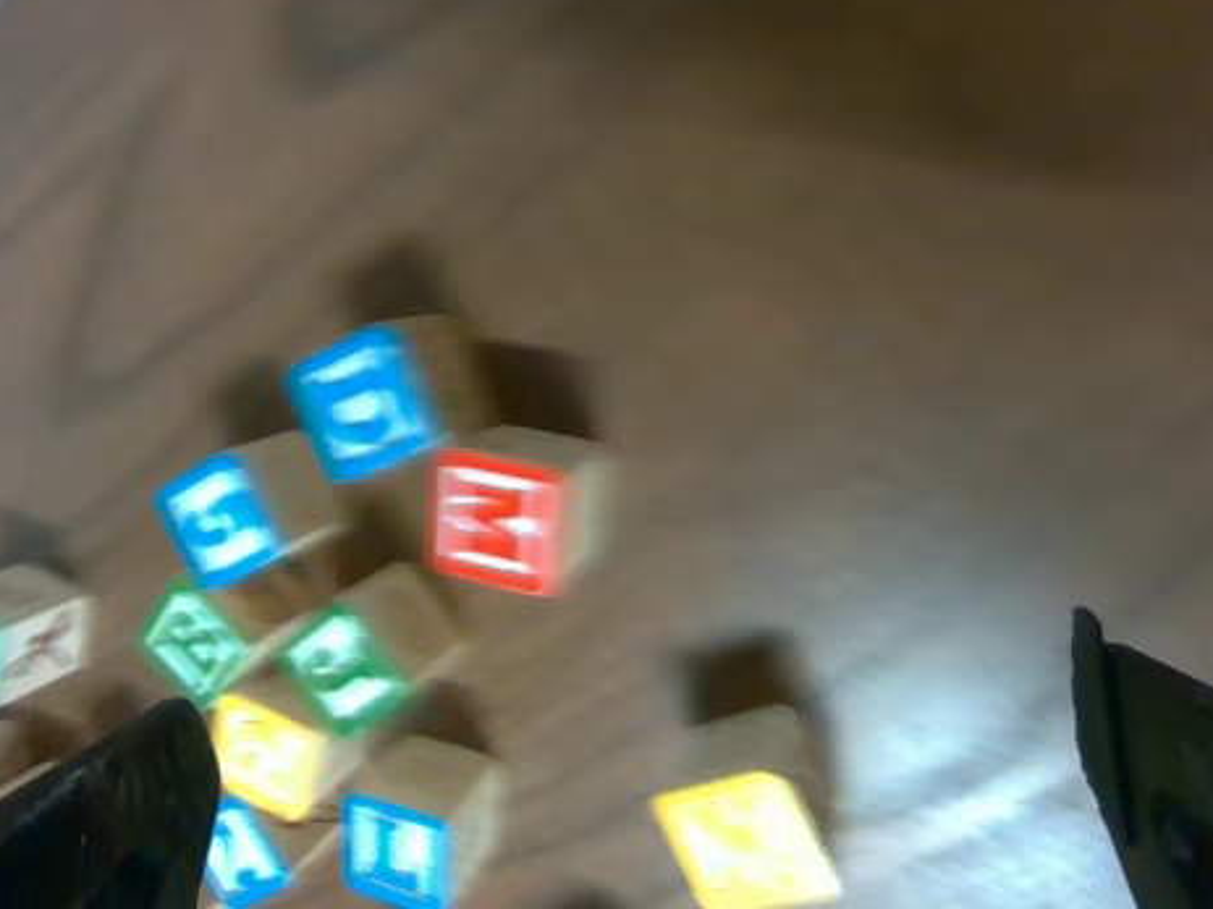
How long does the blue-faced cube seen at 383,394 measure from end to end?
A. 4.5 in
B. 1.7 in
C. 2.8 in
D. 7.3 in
B

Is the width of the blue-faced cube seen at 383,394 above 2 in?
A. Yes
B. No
B

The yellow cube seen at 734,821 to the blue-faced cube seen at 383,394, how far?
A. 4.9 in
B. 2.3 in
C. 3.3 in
A

